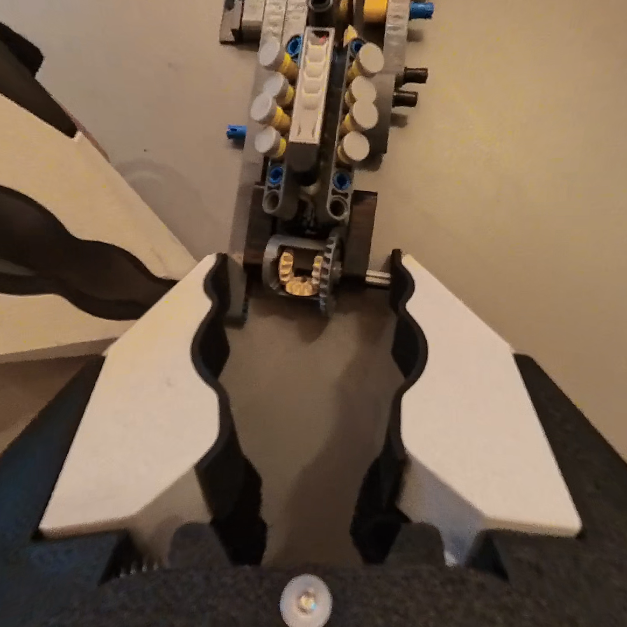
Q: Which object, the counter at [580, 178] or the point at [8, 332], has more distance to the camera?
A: counter at [580, 178]
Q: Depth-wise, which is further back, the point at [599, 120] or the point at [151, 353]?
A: point at [599, 120]
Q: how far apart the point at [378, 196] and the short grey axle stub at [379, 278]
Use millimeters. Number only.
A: 33
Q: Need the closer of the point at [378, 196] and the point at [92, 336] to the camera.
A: point at [92, 336]
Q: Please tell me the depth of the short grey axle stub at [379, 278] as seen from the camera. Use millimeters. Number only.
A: 142
